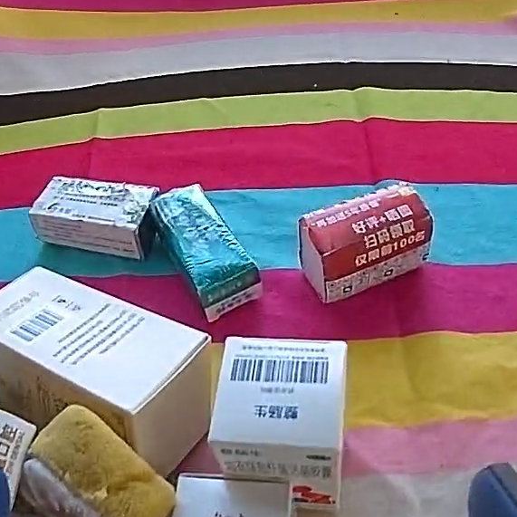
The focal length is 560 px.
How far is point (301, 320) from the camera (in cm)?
26.6
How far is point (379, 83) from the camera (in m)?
0.38
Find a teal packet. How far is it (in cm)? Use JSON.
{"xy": [224, 274], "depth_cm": 25.6}
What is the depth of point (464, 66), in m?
0.39
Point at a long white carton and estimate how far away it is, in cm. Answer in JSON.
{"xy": [48, 339], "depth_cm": 20.3}
